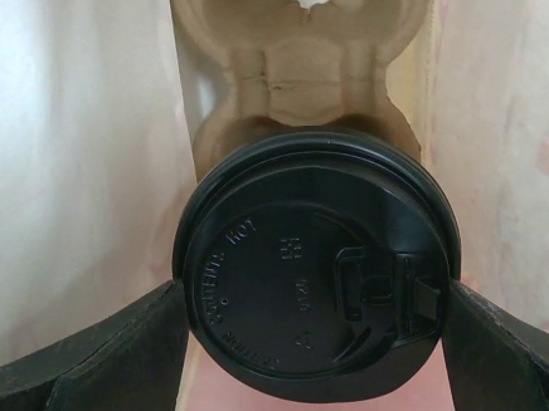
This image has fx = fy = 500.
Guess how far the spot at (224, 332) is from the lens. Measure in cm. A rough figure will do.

Maybe 15 centimeters.

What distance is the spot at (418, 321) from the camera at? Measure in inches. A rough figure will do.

About 5 inches from the camera.

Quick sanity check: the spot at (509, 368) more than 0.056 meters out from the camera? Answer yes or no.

Yes

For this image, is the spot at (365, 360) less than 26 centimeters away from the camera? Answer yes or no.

Yes

